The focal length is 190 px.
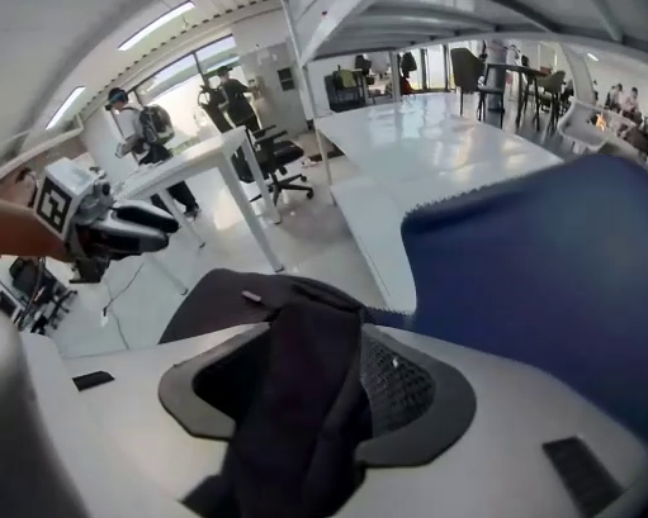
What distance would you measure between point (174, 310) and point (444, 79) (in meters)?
6.783

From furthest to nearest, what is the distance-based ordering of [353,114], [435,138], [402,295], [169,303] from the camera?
[169,303] > [353,114] > [402,295] > [435,138]

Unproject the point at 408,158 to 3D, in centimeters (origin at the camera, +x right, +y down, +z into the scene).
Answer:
(23.4, -26.4, 45.3)

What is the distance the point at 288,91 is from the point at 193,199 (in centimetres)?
266.3

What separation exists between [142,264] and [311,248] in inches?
71.63

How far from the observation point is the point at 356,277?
0.994m

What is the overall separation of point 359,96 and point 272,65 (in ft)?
5.998

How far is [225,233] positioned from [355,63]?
4.161 m

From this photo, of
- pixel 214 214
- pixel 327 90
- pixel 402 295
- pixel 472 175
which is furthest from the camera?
pixel 327 90

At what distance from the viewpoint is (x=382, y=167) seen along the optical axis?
1.466 feet

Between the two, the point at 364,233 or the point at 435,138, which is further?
the point at 364,233

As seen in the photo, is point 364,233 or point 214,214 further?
point 214,214

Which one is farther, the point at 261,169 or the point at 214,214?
the point at 214,214

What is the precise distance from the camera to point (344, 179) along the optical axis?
1713 mm

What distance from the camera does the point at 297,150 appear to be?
1.306 m

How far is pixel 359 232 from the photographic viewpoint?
95.7cm

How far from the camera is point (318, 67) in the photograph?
2.536m

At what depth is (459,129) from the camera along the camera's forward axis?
0.538 meters

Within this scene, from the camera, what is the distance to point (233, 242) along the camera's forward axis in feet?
4.682

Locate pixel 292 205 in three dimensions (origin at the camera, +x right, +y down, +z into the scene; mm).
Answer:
(-272, -458, 1589)

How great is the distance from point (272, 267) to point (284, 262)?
3.38 inches

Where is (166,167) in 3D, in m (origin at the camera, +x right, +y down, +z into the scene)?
(-0.724, -0.403, 0.654)

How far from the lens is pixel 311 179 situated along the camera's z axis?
1863 mm
